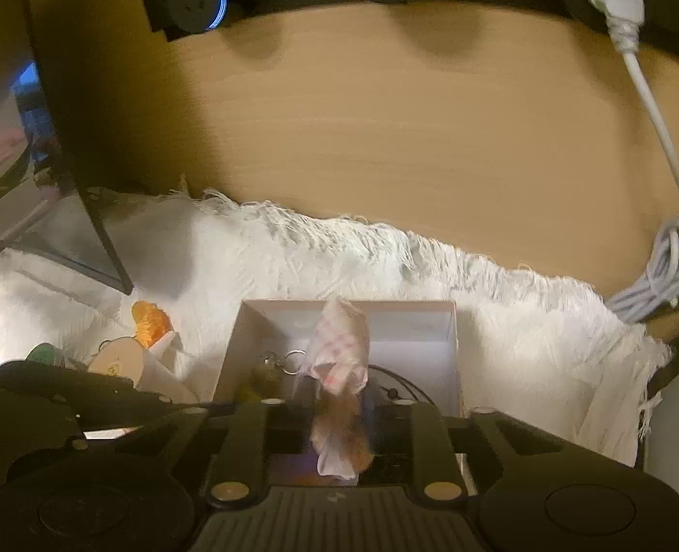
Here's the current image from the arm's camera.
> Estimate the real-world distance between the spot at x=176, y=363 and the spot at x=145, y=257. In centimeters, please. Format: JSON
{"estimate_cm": 14.5}
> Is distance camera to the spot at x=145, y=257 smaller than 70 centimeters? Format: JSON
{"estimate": true}
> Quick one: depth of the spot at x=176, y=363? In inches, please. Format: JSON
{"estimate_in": 14.7}
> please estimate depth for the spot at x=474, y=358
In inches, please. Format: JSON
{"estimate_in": 12.5}
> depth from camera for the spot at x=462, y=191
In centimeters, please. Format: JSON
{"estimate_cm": 28.6}
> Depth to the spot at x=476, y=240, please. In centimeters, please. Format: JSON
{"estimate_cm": 31.2}
